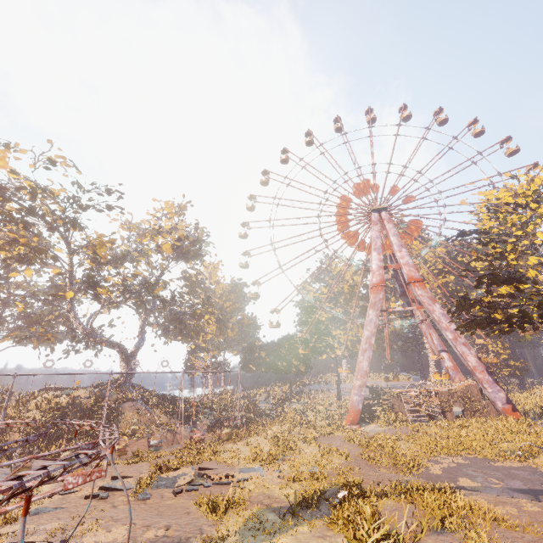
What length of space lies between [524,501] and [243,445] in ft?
58.9

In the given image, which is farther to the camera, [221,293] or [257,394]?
[221,293]

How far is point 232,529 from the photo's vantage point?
9648 mm

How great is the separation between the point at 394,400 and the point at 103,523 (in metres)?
29.1

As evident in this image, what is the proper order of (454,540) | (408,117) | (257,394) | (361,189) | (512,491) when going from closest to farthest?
(454,540)
(512,491)
(361,189)
(408,117)
(257,394)

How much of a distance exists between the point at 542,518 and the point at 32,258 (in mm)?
38610

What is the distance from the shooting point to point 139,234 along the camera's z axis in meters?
38.6

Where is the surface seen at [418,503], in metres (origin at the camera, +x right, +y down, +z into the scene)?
(5.91, 9.32, 10.91)

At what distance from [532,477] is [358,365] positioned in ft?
54.7

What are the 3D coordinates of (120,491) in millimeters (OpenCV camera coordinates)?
(-7836, 11391, 14047)

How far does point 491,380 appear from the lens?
26.8 m

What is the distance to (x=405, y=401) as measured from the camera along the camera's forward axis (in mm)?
31156

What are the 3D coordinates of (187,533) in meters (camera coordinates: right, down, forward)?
(-2.89, 9.06, 9.40)

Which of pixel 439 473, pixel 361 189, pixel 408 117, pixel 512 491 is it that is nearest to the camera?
pixel 512 491

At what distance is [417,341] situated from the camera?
2509 inches

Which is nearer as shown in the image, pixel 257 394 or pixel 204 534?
pixel 204 534

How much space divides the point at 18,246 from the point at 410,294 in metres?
50.7

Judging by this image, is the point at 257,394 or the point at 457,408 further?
the point at 257,394

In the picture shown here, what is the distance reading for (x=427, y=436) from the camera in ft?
79.0

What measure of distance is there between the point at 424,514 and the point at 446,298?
55057 mm

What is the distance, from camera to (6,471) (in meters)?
18.8

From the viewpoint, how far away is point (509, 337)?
49.3 m

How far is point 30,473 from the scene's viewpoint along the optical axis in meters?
2.53
